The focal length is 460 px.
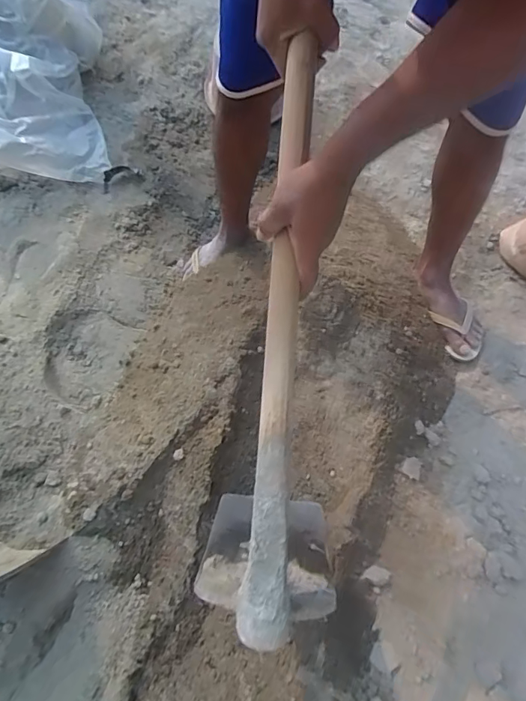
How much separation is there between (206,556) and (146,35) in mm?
1494

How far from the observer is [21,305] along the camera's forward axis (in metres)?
1.04

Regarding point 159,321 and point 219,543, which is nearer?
point 219,543

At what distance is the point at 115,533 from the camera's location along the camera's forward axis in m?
0.82

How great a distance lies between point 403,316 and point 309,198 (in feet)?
1.99

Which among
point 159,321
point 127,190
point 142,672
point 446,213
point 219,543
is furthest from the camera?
point 127,190

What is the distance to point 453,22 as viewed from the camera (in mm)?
351

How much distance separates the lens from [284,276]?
0.50 meters

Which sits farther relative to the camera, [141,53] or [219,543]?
[141,53]

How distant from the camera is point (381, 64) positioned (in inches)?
53.82

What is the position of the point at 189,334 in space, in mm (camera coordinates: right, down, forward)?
(-158, -35, 983)

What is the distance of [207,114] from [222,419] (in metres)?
0.92

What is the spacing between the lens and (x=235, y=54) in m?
0.70

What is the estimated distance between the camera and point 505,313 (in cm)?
105.0

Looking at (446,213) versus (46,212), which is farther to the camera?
(46,212)

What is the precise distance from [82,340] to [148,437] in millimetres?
315

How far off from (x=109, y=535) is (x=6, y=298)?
601 mm

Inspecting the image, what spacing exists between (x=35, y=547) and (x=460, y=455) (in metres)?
0.79

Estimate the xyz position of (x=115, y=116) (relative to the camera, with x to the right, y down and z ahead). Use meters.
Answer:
(-0.424, -0.670, 1.311)

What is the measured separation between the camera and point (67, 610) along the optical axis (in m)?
0.74

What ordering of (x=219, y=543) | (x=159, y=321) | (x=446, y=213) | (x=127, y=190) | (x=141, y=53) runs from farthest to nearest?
1. (x=141, y=53)
2. (x=127, y=190)
3. (x=159, y=321)
4. (x=446, y=213)
5. (x=219, y=543)

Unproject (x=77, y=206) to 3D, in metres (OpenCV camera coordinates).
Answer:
(-0.480, -0.373, 1.185)

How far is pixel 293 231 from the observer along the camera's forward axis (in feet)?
1.53
